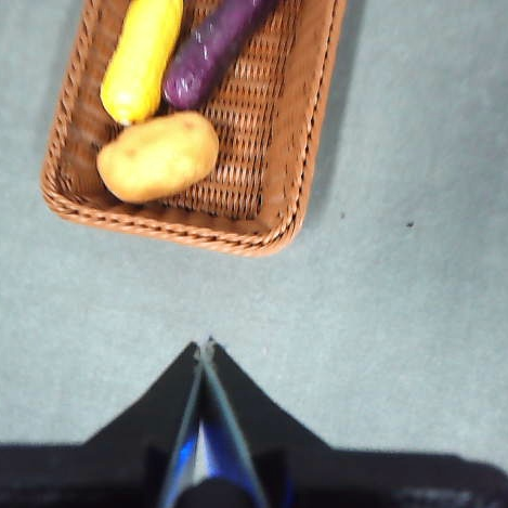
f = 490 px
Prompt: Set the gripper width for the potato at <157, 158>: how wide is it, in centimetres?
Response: Best guess: 5.6 cm.

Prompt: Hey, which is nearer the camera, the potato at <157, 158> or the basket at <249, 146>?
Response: The closer one is the potato.

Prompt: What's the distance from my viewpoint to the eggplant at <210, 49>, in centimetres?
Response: About 37.3 cm.

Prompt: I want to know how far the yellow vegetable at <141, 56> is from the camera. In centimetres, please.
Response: Looks like 37.6 cm.

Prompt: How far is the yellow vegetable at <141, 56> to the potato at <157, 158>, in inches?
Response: approx 3.5 in

